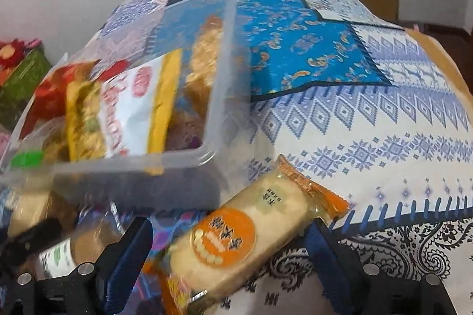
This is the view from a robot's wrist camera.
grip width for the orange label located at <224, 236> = 3.0 cm.
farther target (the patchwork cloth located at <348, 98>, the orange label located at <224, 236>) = The patchwork cloth.
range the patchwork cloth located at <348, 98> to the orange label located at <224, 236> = 12.8 cm.
